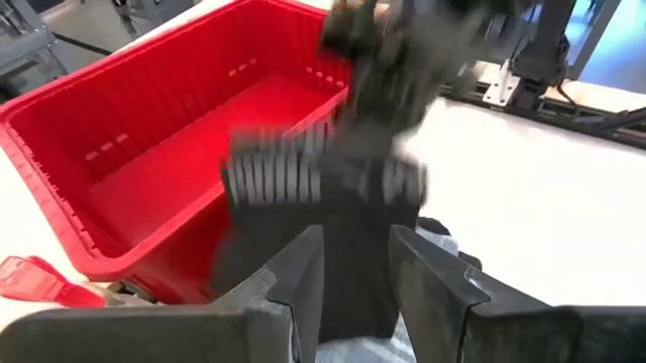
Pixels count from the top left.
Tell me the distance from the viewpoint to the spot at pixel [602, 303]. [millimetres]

It's 447 millimetres away.

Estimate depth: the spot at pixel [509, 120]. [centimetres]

Looks like 70.1 centimetres.

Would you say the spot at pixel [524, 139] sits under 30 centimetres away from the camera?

No.

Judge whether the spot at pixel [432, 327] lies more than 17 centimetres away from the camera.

No.

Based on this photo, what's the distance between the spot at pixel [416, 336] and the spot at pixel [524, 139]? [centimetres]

Estimated: 70.8 centimetres.

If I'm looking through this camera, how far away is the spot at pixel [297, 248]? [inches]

The depth is 3.4 inches.

